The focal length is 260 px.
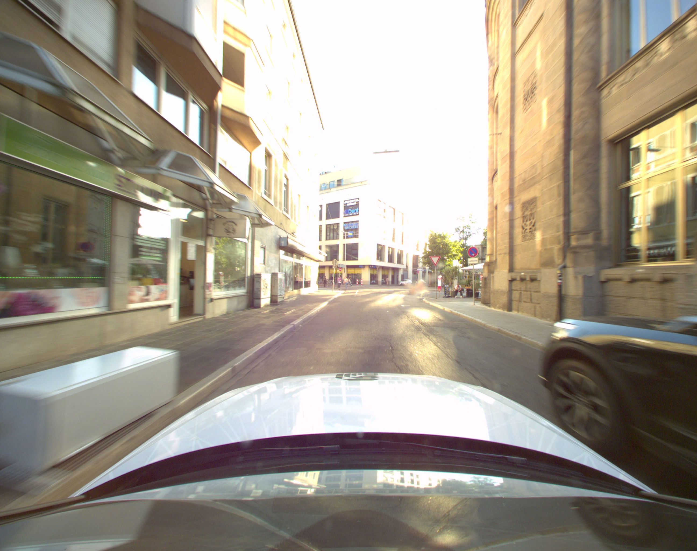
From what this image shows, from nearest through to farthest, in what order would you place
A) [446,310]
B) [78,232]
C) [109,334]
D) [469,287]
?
[109,334] → [78,232] → [446,310] → [469,287]

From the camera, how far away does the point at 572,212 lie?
8.13 metres

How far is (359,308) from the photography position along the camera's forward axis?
12.6 metres

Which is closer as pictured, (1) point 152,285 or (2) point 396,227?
(1) point 152,285

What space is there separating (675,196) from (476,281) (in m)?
14.9

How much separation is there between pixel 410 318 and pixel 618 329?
7607 millimetres

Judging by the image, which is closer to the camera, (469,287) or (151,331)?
(151,331)

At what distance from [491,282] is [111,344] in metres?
13.8

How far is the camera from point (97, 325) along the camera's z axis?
15.7 feet

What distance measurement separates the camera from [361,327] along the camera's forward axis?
7755mm

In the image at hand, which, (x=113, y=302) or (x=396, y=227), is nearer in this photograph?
(x=113, y=302)

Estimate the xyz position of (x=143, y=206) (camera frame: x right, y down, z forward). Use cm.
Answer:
(-469, -150, 585)

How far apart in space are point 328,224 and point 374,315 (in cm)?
4760

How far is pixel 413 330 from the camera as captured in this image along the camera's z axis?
7.26m

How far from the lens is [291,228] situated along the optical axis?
17.5 metres

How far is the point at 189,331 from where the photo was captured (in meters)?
6.39

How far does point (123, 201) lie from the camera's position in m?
5.25

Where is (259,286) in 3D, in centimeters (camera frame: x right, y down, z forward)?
(-411, 56, 1138)

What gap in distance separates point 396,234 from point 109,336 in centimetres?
5630

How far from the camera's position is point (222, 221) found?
27.1ft

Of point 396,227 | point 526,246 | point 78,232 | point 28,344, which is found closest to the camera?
point 28,344

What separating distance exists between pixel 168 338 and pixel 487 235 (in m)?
15.9

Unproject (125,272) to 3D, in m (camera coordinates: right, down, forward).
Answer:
(-4.67, -0.04, 5.35)
